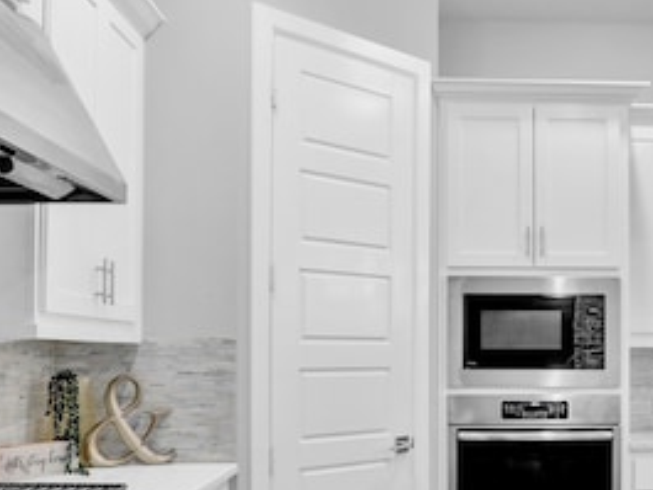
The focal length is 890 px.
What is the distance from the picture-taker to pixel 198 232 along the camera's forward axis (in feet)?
10.2

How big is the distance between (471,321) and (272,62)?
1.31m

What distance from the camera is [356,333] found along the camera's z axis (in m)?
3.25

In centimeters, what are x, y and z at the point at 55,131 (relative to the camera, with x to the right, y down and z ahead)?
(-52, -21, 186)

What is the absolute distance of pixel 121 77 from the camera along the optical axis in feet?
9.22

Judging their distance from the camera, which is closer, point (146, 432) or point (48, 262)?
point (48, 262)

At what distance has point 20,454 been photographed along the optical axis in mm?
2598

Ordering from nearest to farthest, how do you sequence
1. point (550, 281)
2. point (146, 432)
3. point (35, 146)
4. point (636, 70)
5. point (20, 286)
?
point (35, 146) < point (20, 286) < point (146, 432) < point (550, 281) < point (636, 70)

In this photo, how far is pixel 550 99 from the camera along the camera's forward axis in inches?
147

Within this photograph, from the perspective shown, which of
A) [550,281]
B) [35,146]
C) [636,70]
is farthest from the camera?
[636,70]

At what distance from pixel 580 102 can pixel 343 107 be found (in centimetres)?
108

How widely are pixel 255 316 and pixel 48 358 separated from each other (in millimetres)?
670

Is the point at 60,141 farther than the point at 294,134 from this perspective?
No

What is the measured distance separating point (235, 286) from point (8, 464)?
0.91 m

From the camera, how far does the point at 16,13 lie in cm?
201

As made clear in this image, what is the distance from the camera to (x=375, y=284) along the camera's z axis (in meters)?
3.33

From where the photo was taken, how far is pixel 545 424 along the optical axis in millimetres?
3534

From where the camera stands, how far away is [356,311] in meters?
3.26

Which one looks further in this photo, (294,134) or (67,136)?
(294,134)

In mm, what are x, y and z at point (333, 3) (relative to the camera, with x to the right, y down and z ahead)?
(42, -894, 3471)

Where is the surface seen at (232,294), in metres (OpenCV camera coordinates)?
(-0.31, 0.17, 3.06)

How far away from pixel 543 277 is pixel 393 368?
806 mm

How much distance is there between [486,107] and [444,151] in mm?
261
